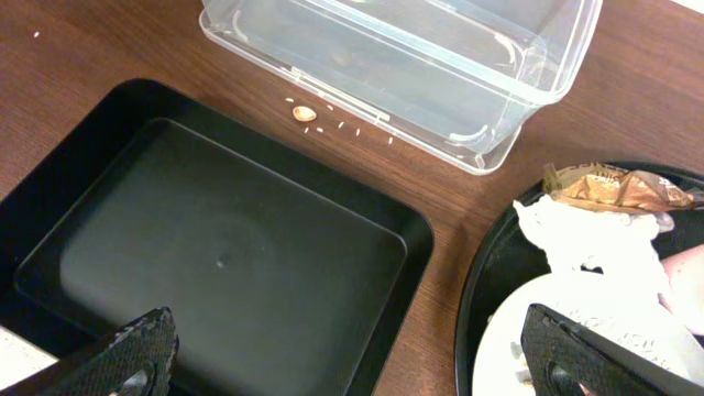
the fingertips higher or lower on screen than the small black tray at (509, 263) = lower
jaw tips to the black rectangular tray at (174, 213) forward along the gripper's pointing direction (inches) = 7
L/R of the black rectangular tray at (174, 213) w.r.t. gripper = left
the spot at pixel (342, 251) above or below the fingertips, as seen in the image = above
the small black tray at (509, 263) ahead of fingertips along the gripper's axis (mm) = 167
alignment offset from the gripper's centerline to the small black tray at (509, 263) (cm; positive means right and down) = +13, +10
